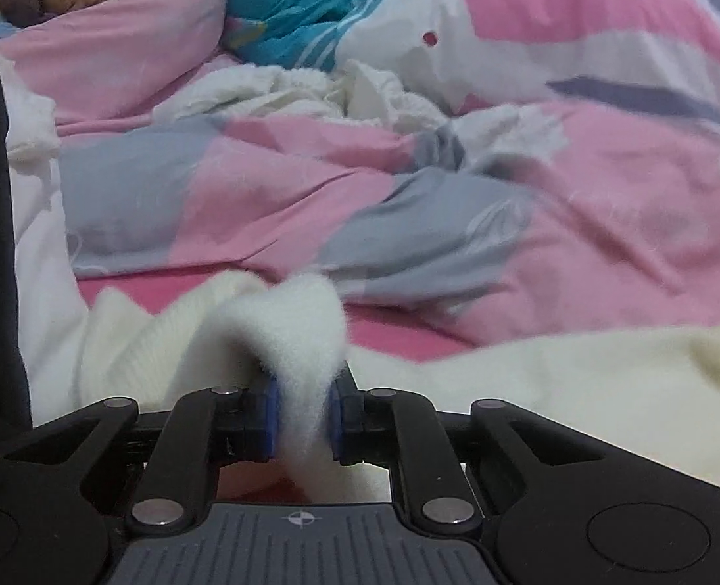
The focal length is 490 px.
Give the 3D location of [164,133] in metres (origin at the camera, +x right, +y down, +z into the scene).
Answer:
(-0.163, -0.133, 0.376)

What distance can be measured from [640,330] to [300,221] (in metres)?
0.259

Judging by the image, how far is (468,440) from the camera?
0.330ft

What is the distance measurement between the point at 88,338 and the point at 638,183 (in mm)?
428

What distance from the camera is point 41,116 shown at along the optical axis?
254 millimetres

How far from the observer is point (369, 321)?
33.1 centimetres

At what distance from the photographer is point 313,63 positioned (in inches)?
23.75

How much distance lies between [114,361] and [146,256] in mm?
172

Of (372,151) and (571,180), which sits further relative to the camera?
(372,151)

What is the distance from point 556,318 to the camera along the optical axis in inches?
12.08

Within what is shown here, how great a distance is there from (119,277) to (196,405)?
10.32 inches

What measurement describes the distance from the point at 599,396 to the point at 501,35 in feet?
1.604

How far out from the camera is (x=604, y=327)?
0.984ft

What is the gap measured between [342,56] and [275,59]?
118 mm

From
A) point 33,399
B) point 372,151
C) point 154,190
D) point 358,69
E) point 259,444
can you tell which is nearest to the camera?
point 259,444

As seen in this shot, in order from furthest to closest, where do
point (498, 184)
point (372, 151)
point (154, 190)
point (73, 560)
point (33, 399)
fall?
1. point (372, 151)
2. point (498, 184)
3. point (154, 190)
4. point (33, 399)
5. point (73, 560)

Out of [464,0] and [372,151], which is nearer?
[372,151]

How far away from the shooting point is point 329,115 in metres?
0.493

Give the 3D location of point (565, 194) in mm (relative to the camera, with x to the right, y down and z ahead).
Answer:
(169, -77, 373)

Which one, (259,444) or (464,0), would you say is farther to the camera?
(464,0)

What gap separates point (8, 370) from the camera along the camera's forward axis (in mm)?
146

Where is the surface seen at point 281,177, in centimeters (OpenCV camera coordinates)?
(-6.1, -9.0, 37.7)

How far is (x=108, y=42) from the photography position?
48.2 cm
